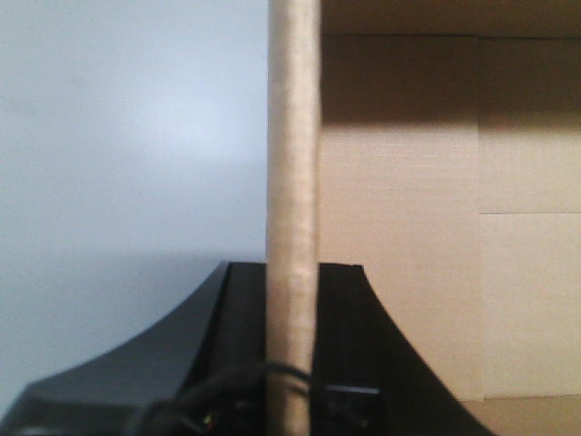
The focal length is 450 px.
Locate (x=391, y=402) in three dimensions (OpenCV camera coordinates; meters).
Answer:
(0.016, 0.030, 0.067)

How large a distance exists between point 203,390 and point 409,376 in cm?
3.4

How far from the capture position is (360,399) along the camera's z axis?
0.07m

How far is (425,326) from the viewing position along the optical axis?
1.047 feet

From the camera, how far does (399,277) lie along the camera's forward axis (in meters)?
0.32

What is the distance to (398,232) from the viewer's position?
11.78 inches

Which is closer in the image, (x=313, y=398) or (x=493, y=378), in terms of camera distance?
(x=313, y=398)

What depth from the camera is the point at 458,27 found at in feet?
1.05

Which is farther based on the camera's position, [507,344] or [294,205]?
[507,344]

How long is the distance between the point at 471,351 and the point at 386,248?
9.6cm

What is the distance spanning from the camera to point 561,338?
0.32m

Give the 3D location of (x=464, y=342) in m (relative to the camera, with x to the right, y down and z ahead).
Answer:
(0.129, 0.103, 0.317)

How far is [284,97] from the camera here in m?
0.08

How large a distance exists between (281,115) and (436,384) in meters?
0.05

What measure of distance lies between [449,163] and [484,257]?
0.227 feet

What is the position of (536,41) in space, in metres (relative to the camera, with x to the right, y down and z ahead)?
(0.192, -0.116, 0.339)

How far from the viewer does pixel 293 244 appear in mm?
82

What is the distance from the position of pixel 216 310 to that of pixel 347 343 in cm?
2.7

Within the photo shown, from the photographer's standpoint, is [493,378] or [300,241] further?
[493,378]

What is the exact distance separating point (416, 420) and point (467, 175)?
10.31 inches

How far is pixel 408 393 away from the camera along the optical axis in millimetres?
70
